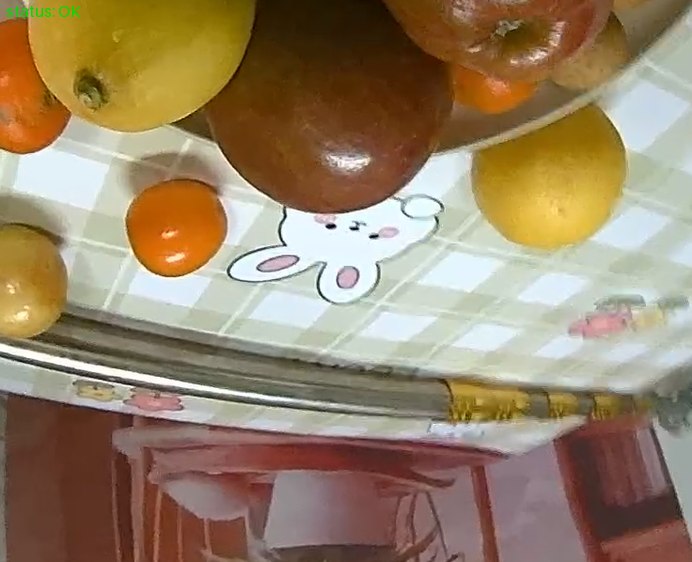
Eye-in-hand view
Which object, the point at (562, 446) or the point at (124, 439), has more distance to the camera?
the point at (562, 446)

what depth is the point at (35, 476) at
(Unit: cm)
around 60.7 cm

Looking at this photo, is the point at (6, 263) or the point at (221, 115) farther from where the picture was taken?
the point at (6, 263)

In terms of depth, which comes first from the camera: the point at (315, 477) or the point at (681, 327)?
the point at (681, 327)

